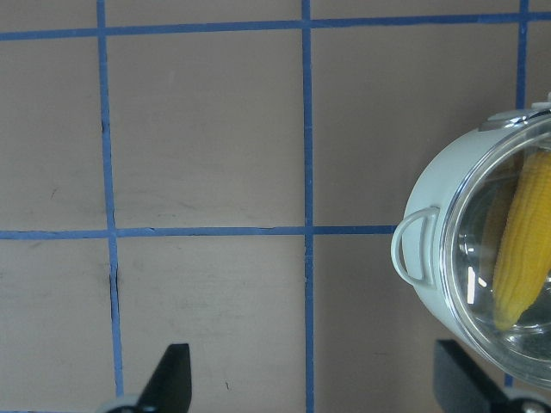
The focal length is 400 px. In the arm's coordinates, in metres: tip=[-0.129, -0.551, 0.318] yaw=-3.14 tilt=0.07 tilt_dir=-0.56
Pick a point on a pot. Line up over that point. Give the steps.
Pot: pixel (442, 249)
Going straight down, the gripper lands at: (303, 237)
Error right in the picture ≈ 0.117 m
Error up in the picture ≈ 0.010 m (as if seen from straight overhead; perspective puts the point's pixel below the landing spot)
Picture right, in the arm's axes = (cos(yaw), sin(yaw)) = (cos(-3.14), sin(-3.14)) = (-1.000, -0.002)
Picture up, in the arm's axes = (-sin(yaw), cos(yaw)) = (0.002, -1.000)
Move = error right × picture right + error up × picture up = 0.117 × (-1.000, -0.002) + 0.010 × (0.002, -1.000) = (-0.117, -0.010) m
New position = tip + move = (-0.129, -0.551) + (-0.117, -0.010) = (-0.246, -0.561) m
Length of the move = √((-0.117)² + (-0.010)²) = 0.117 m
Already lined up (within 0.02 m)? 0.117 ≥ 0.02, so no
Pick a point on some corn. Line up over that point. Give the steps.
Corn: pixel (523, 264)
Going straight down, the gripper lands at: (303, 237)
Error right in the picture ≈ 0.210 m
Error up in the picture ≈ -0.013 m
Picture right, in the arm's axes = (cos(yaw), sin(yaw)) = (cos(-3.14), sin(-3.14)) = (-1.000, -0.002)
Picture up, in the arm's axes = (-sin(yaw), cos(yaw)) = (0.002, -1.000)
Move = error right × picture right + error up × picture up = 0.210 × (-1.000, -0.002) + (-0.013) × (0.002, -1.000) = (-0.210, 0.013) m
New position = tip + move = (-0.129, -0.551) + (-0.210, 0.013) = (-0.339, -0.538) m
Length of the move = √((-0.210)² + 0.013²) = 0.210 m
Already lined up (within 0.02 m)? 0.210 ≥ 0.02, so no
